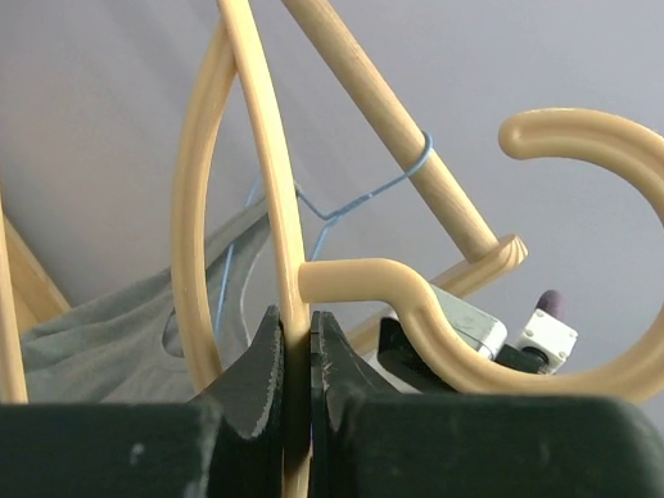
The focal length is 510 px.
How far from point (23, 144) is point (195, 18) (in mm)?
317

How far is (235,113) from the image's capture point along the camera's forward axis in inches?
24.66

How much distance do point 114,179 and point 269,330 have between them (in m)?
0.63

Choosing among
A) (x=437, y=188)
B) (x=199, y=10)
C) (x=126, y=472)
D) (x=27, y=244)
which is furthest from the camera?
(x=27, y=244)

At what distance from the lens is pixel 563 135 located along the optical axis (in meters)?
0.13

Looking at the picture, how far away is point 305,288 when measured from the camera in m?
0.12

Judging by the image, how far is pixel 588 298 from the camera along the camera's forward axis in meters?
0.57

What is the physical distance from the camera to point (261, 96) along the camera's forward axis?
0.12m

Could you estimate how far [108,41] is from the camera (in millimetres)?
638

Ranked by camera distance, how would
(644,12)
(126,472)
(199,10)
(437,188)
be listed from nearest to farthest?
(126,472)
(437,188)
(644,12)
(199,10)

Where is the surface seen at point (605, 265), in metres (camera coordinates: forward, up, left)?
(0.558, -0.018, -0.299)

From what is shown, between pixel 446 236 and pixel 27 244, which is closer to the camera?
pixel 446 236

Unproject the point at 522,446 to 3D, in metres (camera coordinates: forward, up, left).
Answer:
(0.033, -0.013, -0.012)

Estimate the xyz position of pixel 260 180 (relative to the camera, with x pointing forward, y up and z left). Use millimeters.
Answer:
(637, 87, 91)

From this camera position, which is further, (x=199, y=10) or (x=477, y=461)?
(x=199, y=10)

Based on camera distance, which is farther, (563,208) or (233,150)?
(233,150)

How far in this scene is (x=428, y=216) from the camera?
59.5 centimetres

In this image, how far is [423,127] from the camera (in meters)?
0.57

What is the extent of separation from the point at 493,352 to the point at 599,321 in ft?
1.55

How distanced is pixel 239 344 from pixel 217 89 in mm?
340

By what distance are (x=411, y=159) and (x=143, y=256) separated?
456mm

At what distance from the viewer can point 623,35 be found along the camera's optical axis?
513 millimetres

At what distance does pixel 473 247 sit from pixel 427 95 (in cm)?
24.5
